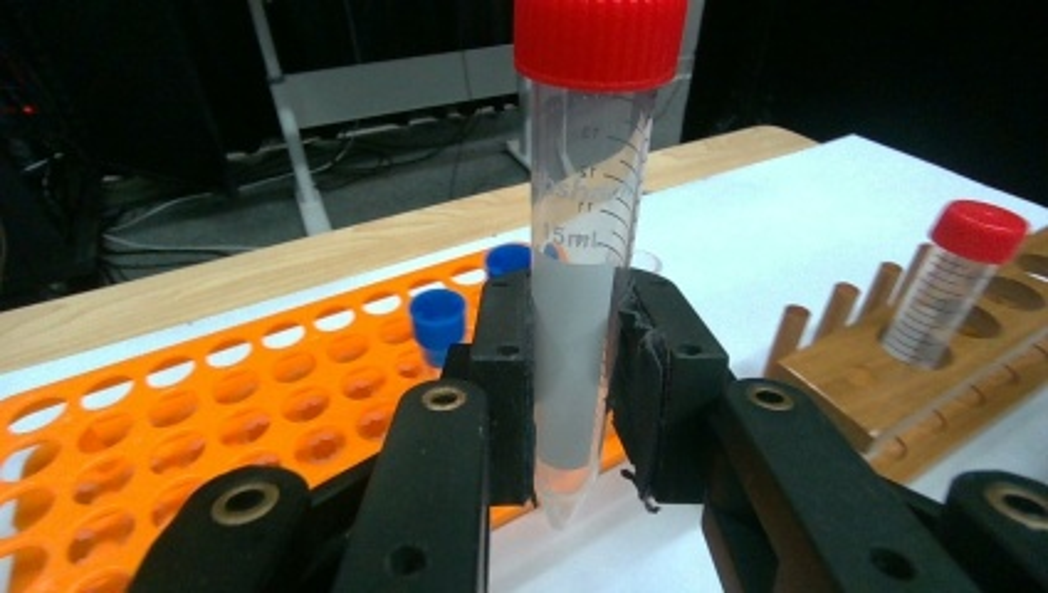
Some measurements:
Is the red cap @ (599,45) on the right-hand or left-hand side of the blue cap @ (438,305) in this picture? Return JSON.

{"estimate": "right"}

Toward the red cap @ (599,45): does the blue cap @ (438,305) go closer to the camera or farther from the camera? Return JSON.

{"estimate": "closer"}

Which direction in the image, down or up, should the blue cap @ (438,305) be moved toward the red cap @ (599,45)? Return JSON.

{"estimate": "up"}

